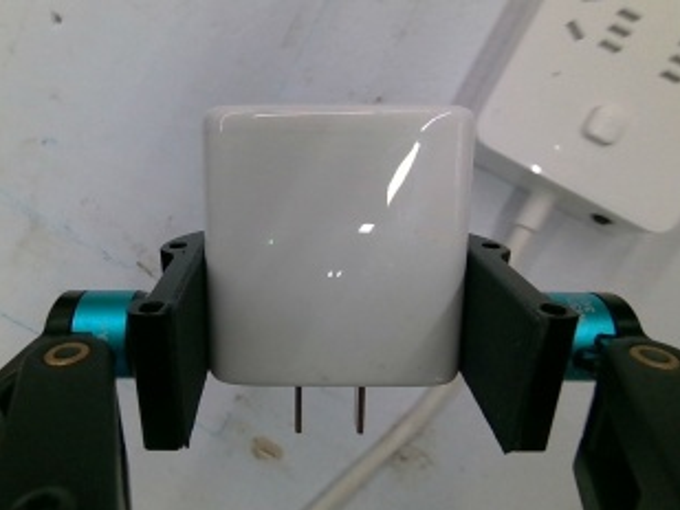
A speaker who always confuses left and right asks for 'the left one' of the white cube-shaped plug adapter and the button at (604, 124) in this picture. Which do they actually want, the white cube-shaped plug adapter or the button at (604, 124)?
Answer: the button
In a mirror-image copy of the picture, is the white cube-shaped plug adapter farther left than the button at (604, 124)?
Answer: no
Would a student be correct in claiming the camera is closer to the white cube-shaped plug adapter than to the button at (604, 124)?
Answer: yes
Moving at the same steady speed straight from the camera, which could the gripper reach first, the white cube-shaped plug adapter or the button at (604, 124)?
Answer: the white cube-shaped plug adapter
